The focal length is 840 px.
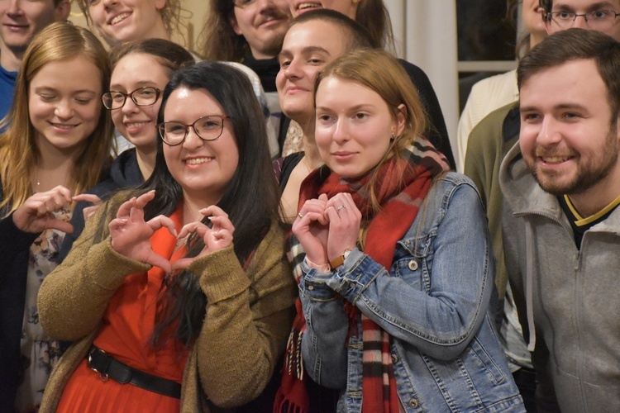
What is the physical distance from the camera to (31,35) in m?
3.33

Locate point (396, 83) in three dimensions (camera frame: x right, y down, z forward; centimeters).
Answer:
(22, -32, 217)

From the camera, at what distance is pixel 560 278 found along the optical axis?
7.13ft

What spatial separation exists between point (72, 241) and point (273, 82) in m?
1.07

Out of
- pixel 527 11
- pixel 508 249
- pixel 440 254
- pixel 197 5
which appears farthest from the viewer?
pixel 197 5

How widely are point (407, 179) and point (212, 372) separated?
2.28ft

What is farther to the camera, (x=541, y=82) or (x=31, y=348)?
(x=31, y=348)

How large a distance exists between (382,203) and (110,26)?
1.66 meters

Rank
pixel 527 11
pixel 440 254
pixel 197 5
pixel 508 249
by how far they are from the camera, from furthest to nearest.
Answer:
pixel 197 5, pixel 527 11, pixel 508 249, pixel 440 254

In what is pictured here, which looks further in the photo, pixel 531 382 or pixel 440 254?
pixel 531 382

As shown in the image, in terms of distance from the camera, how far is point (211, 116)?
90.9 inches

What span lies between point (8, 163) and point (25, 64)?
0.33 m

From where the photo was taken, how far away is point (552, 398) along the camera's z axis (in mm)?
2348

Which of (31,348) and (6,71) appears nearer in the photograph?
(31,348)

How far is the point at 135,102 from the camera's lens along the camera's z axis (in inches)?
104

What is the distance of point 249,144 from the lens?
2.36 m

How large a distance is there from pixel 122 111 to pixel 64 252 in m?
0.48

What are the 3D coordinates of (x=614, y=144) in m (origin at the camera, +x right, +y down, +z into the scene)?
(0.74, -0.15, 2.04)

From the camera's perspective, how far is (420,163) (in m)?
2.12

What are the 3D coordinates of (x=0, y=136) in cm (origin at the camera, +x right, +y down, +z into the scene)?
(-105, -24, 284)

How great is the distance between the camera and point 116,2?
322 centimetres

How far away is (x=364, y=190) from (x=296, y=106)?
0.54 metres

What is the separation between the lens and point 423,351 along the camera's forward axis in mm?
1988
